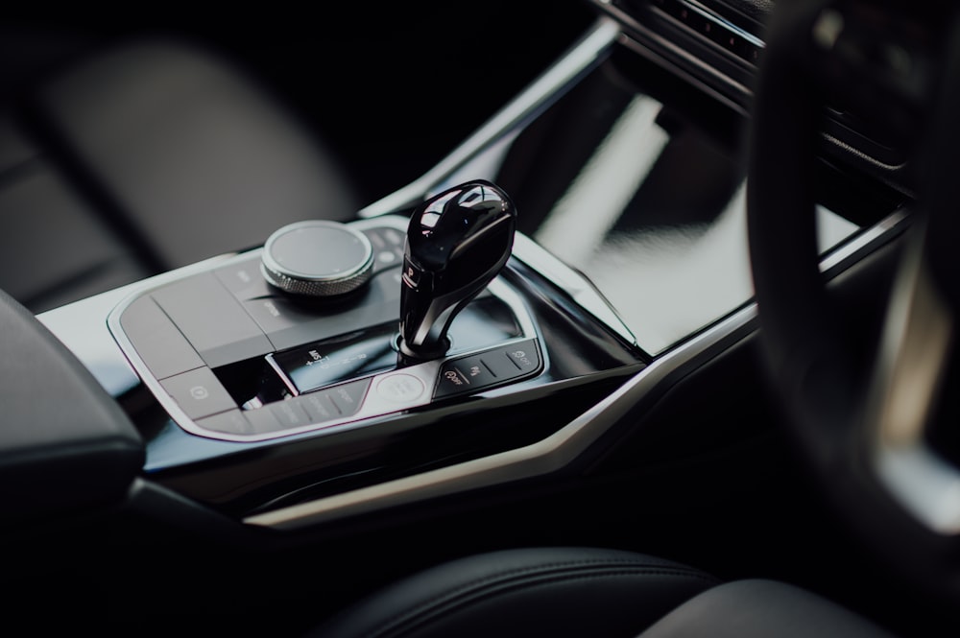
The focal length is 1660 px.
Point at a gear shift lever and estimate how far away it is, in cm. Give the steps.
Pixel: (451, 261)
Edge pixels: (407, 357), (488, 182)
Apparent span = sqrt((488 - 407)^2 + (357 - 182)^2) = 193 px
Physical span ≈ 9.4 cm
Distance = focal length * physical span / apparent span = 1660 * 9.4 / 193 = 80.8 cm
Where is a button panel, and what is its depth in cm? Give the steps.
Pixel: (488, 369)
Edge pixels: (437, 385), (539, 353)
Apparent span = sqrt((539 - 437)^2 + (385 - 353)^2) = 107 px
Physical span ≈ 5.4 cm
Distance = focal length * physical span / apparent span = 1660 * 5.4 / 107 = 83.8 cm
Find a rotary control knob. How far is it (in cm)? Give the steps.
Pixel: (317, 258)
Edge pixels: (260, 259), (372, 259)
Apparent span = 372 - 260 = 112 px
Physical span ≈ 5.9 cm
Distance = focal length * physical span / apparent span = 1660 * 5.9 / 112 = 87.4 cm
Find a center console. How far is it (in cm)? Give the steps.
Pixel: (462, 311)
Edge pixels: (139, 432), (892, 190)
Apparent span = sqrt((892 - 139)^2 + (432 - 190)^2) = 791 px
Physical span ≈ 40.9 cm
Distance = focal length * physical span / apparent span = 1660 * 40.9 / 791 = 85.8 cm
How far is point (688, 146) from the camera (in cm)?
98.1
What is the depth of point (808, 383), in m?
0.592
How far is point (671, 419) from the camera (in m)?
0.878
